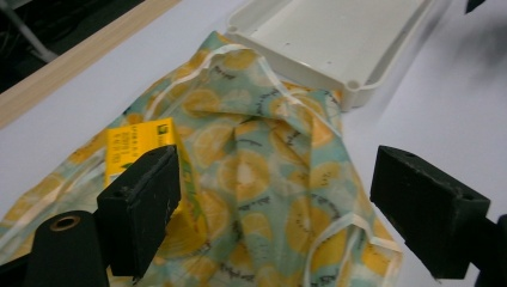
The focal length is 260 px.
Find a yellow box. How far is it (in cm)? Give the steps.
Pixel: (134, 146)
Opposite edges: (106, 159), (170, 118)
Size in pixels = √((170 - 106)² + (159 - 118)²) = 76 px
Real size ≈ 4.4 cm
Depth = focal length × real size / size in pixels = 260 × 4.4 / 76 = 15.1 cm
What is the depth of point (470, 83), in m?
0.31
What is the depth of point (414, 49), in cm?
34.6
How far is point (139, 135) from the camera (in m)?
0.16
